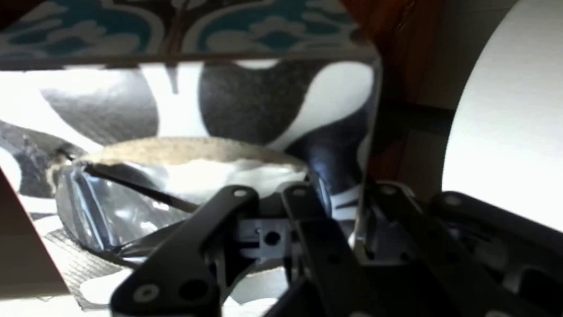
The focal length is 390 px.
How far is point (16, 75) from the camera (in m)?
0.101
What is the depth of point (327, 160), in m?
0.121
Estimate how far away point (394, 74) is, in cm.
58.1
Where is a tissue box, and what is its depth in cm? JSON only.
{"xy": [190, 68], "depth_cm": 10.2}
